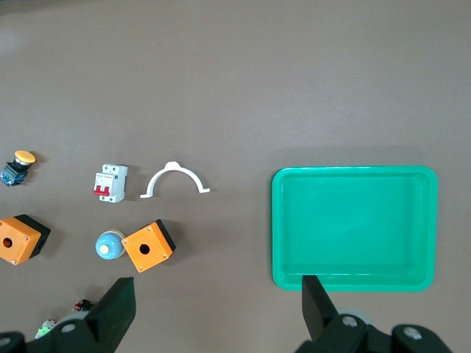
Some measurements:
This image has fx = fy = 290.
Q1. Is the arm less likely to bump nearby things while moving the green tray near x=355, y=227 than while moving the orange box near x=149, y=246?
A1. no

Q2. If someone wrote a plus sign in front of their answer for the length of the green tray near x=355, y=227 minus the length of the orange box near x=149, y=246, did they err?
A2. no

